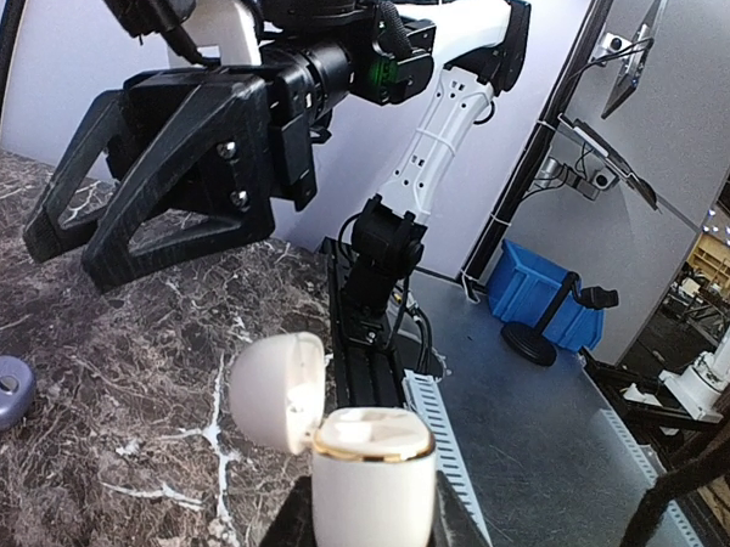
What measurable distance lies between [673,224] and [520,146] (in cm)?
75.6

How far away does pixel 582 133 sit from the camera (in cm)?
62.7

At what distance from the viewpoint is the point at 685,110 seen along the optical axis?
86.3cm

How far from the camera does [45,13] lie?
1.618 ft

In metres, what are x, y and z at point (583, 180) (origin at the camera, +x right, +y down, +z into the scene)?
(0.455, -0.193, 0.775)

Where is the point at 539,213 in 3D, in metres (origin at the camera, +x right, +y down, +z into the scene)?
(0.424, -0.146, 0.948)

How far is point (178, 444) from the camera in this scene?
0.28 m

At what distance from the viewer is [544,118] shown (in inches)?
26.70

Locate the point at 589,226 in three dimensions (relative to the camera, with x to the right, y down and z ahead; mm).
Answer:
(600, -124, 1003)

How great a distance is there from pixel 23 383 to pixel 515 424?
1.648ft

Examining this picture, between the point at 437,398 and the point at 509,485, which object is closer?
the point at 509,485

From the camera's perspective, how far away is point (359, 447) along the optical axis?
6.3cm

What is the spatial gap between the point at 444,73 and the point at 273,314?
1.157 ft

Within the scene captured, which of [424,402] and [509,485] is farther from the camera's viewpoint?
[424,402]

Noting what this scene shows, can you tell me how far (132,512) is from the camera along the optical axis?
0.21 metres

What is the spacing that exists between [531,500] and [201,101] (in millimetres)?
431

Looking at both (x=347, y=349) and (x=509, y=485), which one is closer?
(x=509, y=485)

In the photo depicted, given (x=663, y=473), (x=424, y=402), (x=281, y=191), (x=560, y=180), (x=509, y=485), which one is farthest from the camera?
(x=560, y=180)

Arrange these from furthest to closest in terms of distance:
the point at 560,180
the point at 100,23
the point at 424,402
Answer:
the point at 560,180, the point at 100,23, the point at 424,402

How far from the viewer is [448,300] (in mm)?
722

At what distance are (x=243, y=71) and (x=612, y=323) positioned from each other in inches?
54.08

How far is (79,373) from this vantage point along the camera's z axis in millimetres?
281

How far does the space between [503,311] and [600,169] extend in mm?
395
